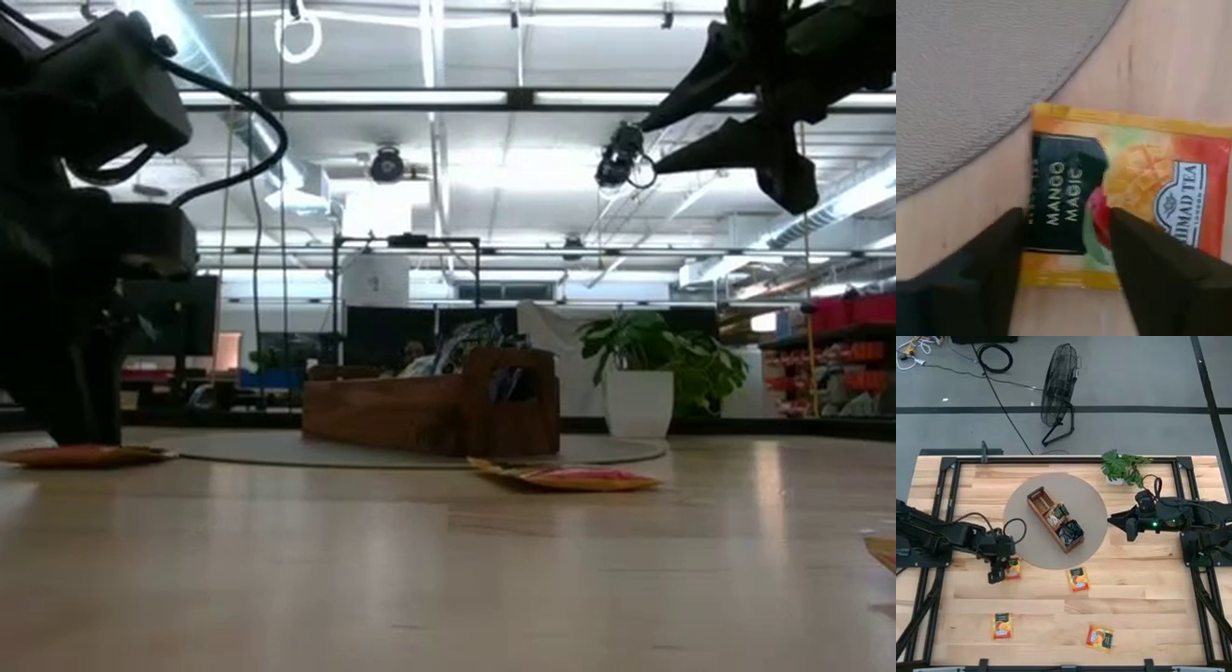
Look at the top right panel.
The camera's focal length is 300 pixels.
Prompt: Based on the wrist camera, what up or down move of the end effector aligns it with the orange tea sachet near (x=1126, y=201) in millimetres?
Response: I'd say 14 mm up.

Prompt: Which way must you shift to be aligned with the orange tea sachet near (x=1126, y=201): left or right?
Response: right

